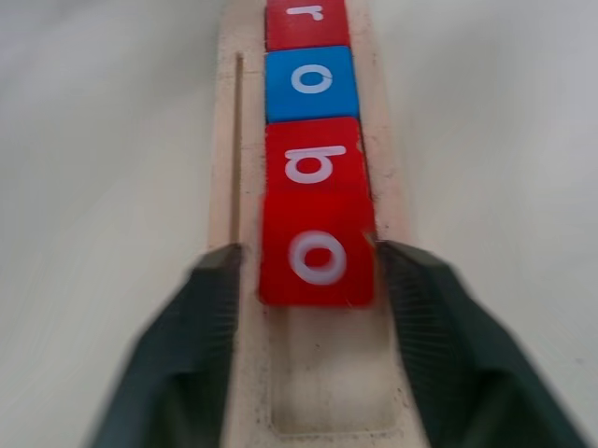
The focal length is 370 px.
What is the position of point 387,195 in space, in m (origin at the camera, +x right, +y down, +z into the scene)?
(0.028, -0.009, 0.112)

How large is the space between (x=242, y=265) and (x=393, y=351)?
0.149 ft

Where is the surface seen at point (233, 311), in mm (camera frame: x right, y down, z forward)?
(-15, 21, 89)

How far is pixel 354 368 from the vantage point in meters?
0.09

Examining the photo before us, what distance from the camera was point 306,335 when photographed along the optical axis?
0.10 m

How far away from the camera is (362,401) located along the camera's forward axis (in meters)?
0.09

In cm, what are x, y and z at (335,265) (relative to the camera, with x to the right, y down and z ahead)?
(1.0, 1.1, 9.3)

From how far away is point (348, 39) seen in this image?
0.13 metres

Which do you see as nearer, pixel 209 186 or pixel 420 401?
pixel 420 401

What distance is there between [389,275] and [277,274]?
2.8cm

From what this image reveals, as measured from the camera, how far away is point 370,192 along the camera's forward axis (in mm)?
112

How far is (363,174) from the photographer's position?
105 millimetres

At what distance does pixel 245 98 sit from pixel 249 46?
2.4 centimetres

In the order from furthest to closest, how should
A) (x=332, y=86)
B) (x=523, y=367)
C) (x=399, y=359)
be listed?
1. (x=332, y=86)
2. (x=399, y=359)
3. (x=523, y=367)

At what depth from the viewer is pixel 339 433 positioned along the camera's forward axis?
8.9cm

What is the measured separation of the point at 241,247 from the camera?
10.4 cm

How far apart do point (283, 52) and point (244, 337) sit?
3.72 inches

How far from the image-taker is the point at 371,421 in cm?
8.9

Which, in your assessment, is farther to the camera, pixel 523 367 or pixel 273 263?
pixel 273 263

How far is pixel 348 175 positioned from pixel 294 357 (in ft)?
0.17

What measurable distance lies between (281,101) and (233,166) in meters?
0.03

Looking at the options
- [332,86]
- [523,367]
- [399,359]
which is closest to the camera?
[523,367]

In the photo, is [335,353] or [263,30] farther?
[263,30]
